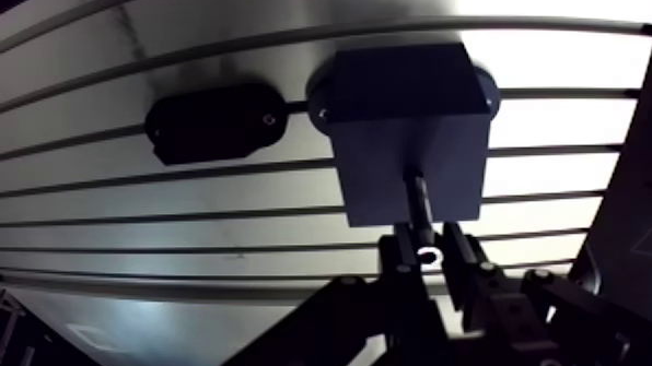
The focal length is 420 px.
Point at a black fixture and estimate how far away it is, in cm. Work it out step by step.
Location: (213, 120)
Edges: (211, 88), (222, 159)
Apparent size = sqrt((222 - 211)^2 + (159 - 88)^2) = 72 px
Physical size: about 4.7 cm
Depth = focal length * physical size / apparent size = 420 * 4.7 / 72 = 27.4 cm
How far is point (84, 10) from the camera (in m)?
0.212
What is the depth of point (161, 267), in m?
0.418
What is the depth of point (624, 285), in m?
2.237
